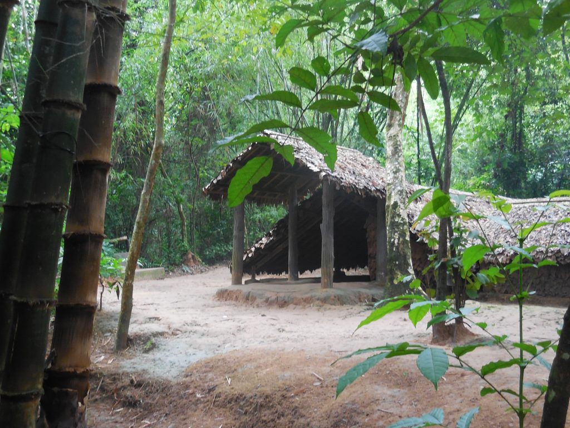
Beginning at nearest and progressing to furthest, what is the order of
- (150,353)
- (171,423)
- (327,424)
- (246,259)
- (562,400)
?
(562,400) → (327,424) → (171,423) → (150,353) → (246,259)

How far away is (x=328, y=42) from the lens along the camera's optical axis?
31.5 feet

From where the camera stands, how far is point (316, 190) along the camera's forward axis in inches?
349

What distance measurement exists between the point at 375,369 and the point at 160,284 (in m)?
7.94

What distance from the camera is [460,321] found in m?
3.96

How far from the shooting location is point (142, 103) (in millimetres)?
12844

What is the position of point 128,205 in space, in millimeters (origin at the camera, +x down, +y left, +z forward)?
(-259, 4712, 13625)

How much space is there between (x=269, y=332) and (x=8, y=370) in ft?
14.0

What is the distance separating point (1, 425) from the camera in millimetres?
1175

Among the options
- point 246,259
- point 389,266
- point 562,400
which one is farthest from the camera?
point 246,259

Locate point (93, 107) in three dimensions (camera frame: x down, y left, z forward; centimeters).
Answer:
(-34, 62, 147)

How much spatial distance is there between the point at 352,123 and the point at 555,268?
8.80 meters

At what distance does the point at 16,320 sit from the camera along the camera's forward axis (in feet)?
3.95

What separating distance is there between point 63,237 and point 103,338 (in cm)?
377

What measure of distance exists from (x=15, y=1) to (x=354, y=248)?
951 centimetres

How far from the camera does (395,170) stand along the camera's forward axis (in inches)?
263

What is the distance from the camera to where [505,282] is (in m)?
7.03

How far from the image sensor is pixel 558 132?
1098 cm

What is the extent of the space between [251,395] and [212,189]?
537 cm

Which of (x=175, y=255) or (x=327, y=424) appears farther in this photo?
(x=175, y=255)

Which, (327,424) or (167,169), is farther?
(167,169)

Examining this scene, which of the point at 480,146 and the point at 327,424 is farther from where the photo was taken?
the point at 480,146

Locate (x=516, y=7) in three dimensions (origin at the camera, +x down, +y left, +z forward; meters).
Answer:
(-0.39, -0.43, 0.85)
